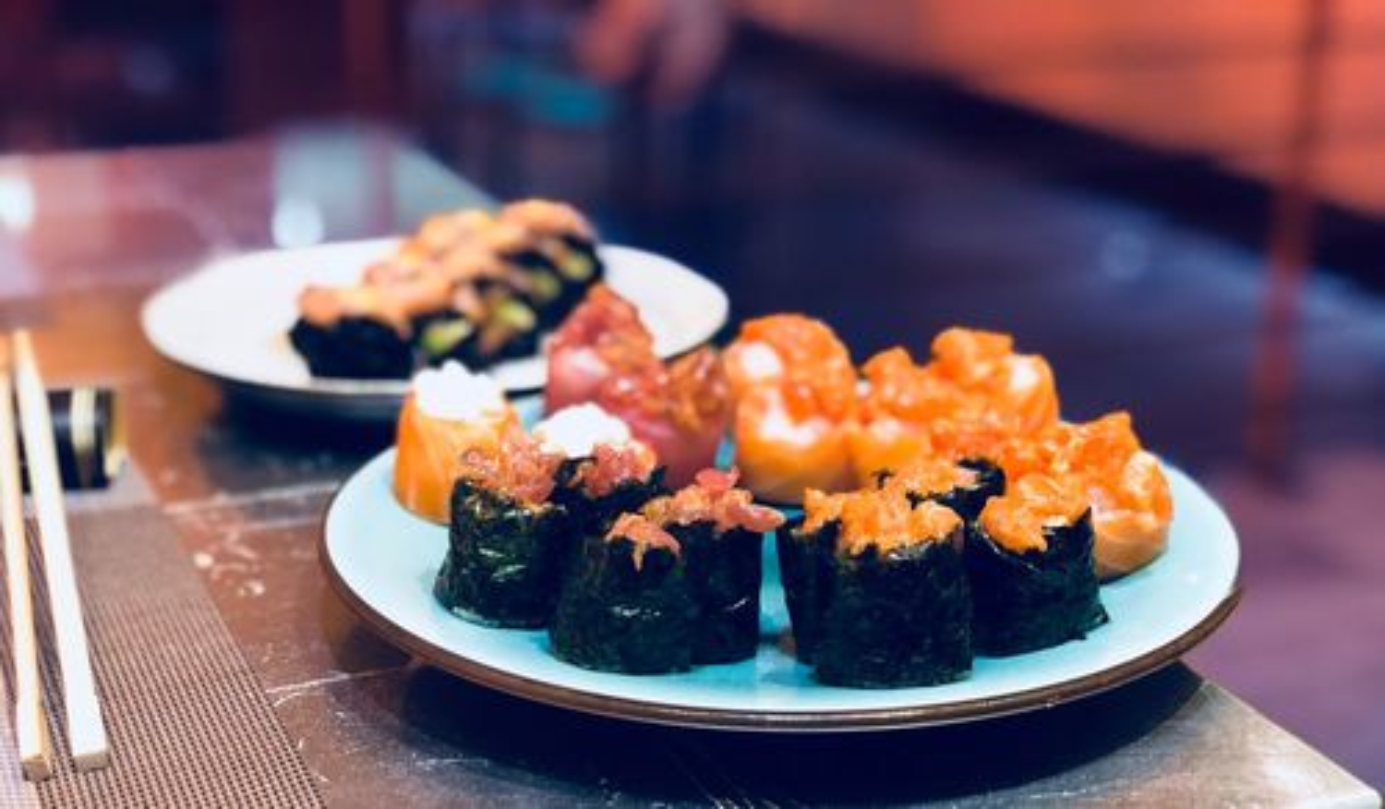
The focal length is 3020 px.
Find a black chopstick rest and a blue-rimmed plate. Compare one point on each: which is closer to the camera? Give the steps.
Black chopstick rest: pixel (87, 436), depth ≈ 105.8 cm
Blue-rimmed plate: pixel (771, 677), depth ≈ 85.1 cm
Comparison: 85.1 < 105.8
Closer: blue-rimmed plate
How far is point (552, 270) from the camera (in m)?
1.190
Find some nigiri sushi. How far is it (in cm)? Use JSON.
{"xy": [793, 408], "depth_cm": 98.4}
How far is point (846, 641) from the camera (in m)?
0.842
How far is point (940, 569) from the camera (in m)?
0.840
